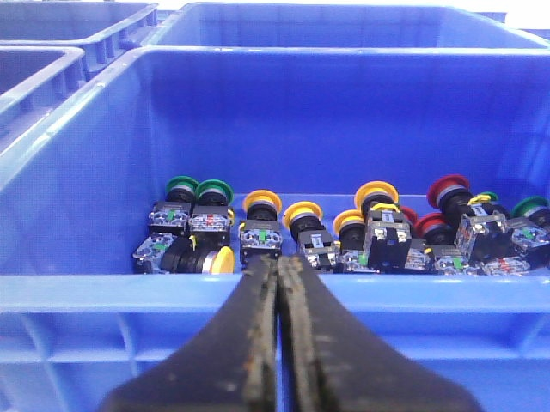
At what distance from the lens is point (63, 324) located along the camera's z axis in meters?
0.14

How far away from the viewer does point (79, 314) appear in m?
0.13

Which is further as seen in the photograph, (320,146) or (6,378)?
(320,146)

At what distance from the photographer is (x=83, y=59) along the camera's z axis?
15.40 inches

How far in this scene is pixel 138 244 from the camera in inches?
14.04

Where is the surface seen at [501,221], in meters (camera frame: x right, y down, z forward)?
(0.177, 0.026, 0.334)

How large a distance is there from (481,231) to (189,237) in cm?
23.9

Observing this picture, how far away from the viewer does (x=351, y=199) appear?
458 millimetres

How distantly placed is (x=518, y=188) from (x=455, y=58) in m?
0.16

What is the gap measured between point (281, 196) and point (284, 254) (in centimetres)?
9.6

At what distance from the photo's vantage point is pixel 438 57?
39.0 cm

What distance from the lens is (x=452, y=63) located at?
393 millimetres

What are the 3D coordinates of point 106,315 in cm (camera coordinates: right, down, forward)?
(-5.3, 4.0, 13.3)

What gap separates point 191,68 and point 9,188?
240 mm

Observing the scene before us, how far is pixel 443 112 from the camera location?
41.7cm

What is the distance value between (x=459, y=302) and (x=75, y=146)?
0.22m

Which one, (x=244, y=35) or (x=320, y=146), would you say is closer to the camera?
(x=320, y=146)

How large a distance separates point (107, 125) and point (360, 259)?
0.22m

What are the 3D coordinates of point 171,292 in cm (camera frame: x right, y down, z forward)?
(-3.2, 3.2, 13.0)

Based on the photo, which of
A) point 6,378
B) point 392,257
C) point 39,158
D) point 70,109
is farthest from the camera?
point 392,257

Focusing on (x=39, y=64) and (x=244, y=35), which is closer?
(x=39, y=64)

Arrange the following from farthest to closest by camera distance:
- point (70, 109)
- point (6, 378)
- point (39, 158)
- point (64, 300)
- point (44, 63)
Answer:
point (44, 63) > point (70, 109) > point (39, 158) > point (6, 378) > point (64, 300)

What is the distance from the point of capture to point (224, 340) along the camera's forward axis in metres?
0.07
